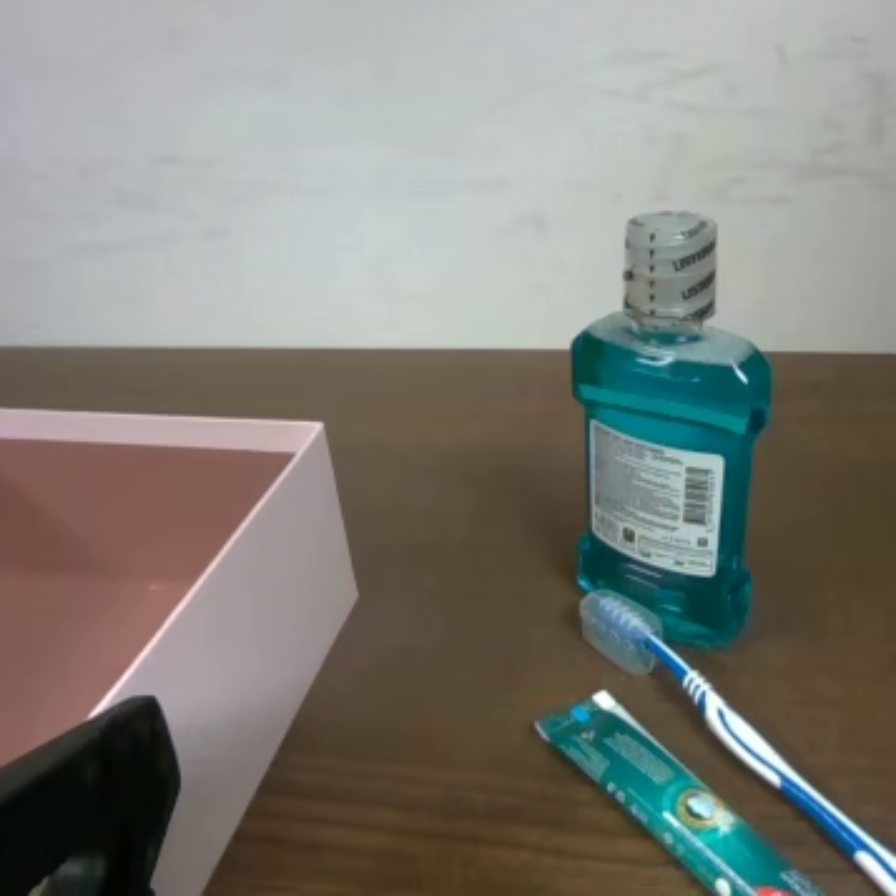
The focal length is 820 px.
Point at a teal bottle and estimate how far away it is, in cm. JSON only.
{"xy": [673, 377], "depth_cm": 28.9}
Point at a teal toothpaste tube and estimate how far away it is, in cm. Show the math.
Location: (601, 736)
Edge pixels: (654, 834), (702, 783)
Size in pixels = √((702 - 654)² + (834 - 783)²) = 70 px
Actual size ≈ 2.3 cm
Depth = focal length × actual size / size in pixels = 820 × 2.3 / 70 = 26.9 cm
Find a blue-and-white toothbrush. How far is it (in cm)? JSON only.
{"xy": [623, 628], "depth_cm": 32.9}
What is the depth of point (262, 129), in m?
0.575
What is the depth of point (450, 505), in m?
0.447
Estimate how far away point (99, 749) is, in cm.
8.1
